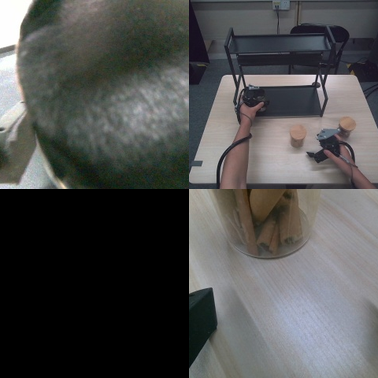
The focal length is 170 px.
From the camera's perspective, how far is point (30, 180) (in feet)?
0.314

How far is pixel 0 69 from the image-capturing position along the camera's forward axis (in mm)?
154

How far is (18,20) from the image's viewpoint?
7.87 inches

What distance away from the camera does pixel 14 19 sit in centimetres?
20.1

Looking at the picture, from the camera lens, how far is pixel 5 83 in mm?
147

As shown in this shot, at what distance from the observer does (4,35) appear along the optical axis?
184 millimetres
